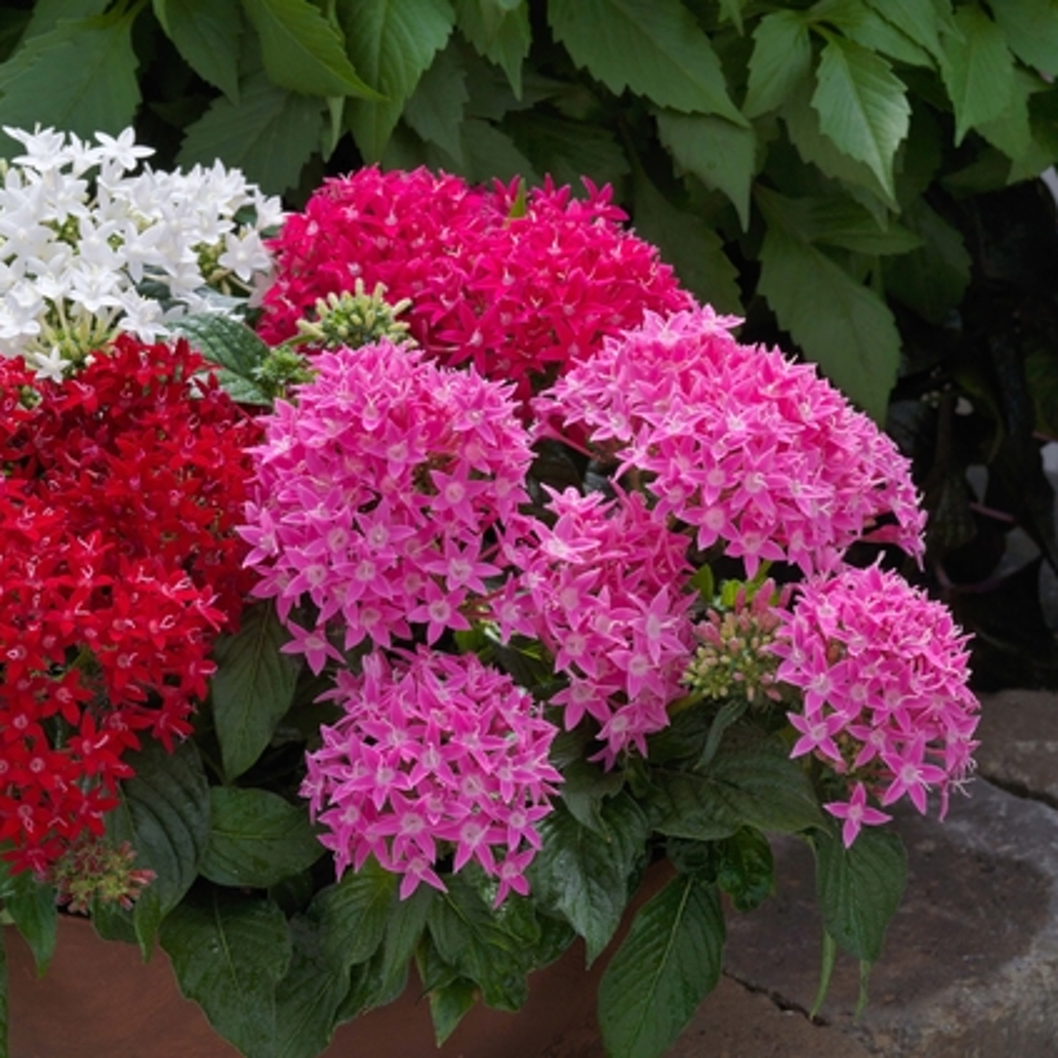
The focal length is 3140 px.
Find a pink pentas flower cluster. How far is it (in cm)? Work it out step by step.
Pixel: (476, 268)
Edges: (271, 243), (686, 293)
Apparent size = sqrt((686 - 271)^2 + (293 - 243)^2) = 418 px
Physical size: about 18.8 cm
Distance from the camera = focal length * physical size / apparent size = 3140 * 18.8 / 418 = 141.2 cm
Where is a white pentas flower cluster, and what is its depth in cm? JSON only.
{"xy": [41, 258], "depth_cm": 137.9}
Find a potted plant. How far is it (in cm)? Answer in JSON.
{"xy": [286, 654], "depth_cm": 131.6}
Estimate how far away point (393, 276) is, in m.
1.40
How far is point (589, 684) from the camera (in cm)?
129.3
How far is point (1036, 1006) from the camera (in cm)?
169.4
